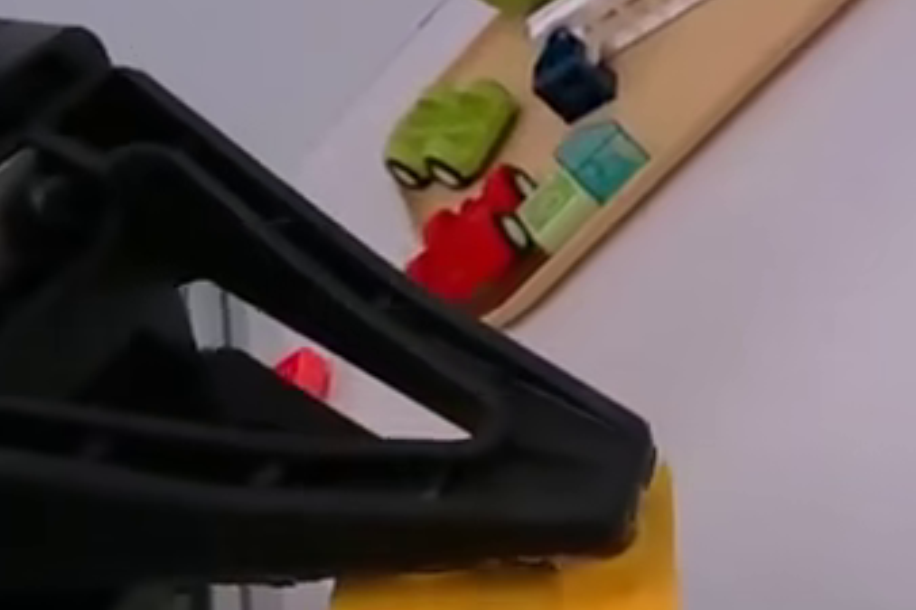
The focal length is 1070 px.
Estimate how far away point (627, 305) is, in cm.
46.4
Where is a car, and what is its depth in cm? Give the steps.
Location: (443, 142)
Endpoints: (407, 186), (494, 82)
Span in the image = √((494 − 407)² + (186 − 82)²) = 136 px
Physical span ≈ 8.0 cm
Depth = focal length × physical span / span in the image = 1070 × 8.0 / 136 = 62.9 cm
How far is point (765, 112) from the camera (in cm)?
46.8
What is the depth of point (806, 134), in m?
0.441
